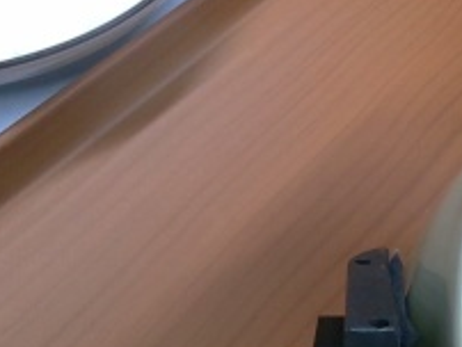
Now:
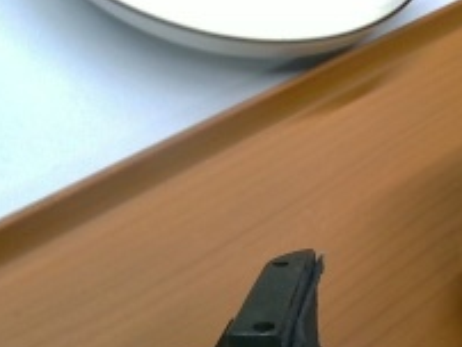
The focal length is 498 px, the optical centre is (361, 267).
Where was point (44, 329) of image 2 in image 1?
out of view
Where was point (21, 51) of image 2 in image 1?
out of view
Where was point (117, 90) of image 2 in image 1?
out of view
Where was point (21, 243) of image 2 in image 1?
out of view
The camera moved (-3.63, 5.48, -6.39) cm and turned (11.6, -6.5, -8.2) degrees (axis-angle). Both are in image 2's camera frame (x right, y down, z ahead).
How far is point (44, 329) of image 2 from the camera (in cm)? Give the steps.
Same point in image 1: out of view, so can't triangulate
Estimated depth: about 15.2 cm
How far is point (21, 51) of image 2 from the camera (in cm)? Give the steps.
Same point in image 1: out of view, so can't triangulate
Estimated depth: about 19.0 cm
